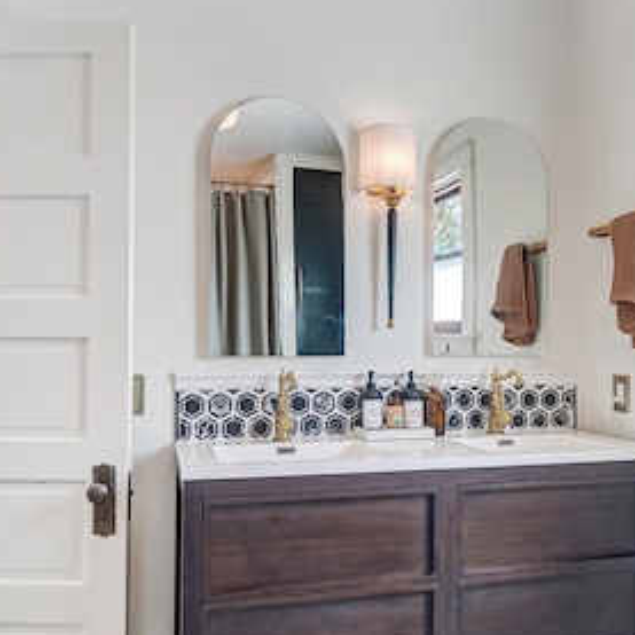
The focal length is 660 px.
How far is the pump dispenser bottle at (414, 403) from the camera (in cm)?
216.4
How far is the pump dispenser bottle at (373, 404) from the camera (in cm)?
215.0
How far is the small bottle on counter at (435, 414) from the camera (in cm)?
222.8
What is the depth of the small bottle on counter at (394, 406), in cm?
216.6
